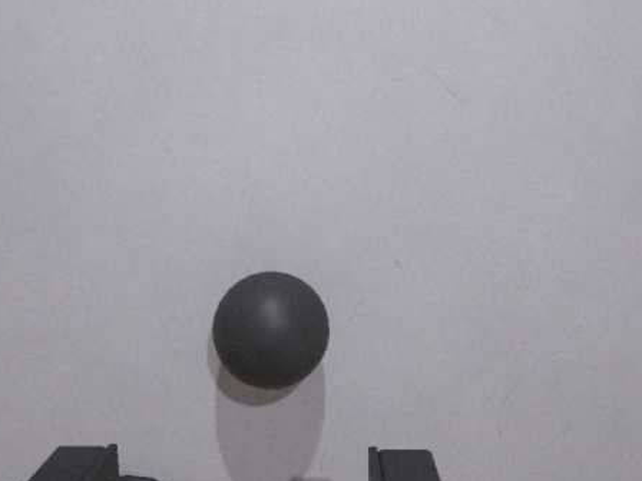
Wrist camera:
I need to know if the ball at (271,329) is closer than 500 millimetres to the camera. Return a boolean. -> True
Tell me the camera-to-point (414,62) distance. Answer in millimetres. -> ~219 millimetres
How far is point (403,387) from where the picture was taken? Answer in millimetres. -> ~238 millimetres
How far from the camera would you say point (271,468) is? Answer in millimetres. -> ~242 millimetres
